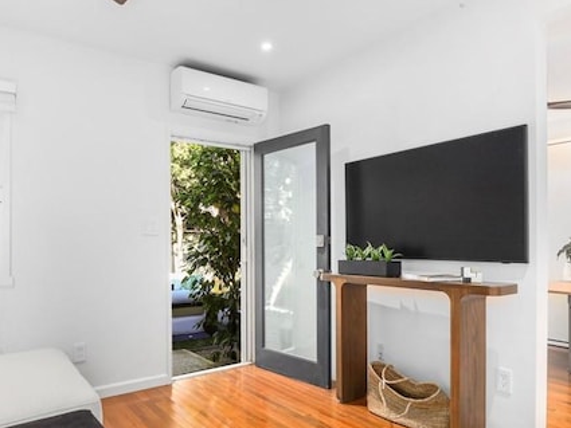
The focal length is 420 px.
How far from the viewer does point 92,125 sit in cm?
303

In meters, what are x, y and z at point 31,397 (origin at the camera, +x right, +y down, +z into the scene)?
(-1.16, 0.84, 1.78)

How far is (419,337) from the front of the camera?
111 inches

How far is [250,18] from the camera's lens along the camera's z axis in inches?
109

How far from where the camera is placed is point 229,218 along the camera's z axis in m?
4.41

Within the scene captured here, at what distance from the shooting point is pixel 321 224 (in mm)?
3289

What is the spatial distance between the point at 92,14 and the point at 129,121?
2.57 ft

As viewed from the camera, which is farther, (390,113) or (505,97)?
(390,113)

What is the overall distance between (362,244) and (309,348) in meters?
1.00

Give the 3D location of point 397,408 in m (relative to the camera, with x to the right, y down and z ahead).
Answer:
(0.68, 1.21, 2.56)

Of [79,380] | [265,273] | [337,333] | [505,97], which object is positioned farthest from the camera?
[265,273]

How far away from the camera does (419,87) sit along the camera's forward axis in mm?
2909

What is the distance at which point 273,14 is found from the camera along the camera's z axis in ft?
8.94

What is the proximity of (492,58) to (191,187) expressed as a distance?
3.02 metres

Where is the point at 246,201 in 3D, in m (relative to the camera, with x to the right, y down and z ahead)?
(-0.39, -0.11, 4.05)

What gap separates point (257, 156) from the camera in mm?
3829

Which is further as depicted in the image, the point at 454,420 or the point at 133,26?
the point at 133,26

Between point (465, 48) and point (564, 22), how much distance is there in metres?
0.48

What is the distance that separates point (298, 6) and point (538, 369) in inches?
97.3

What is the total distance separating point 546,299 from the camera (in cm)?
240

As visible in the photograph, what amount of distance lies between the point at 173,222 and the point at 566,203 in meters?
4.96

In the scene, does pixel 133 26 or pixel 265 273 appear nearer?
pixel 133 26

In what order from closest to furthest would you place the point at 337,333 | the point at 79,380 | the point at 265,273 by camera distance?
the point at 79,380, the point at 337,333, the point at 265,273
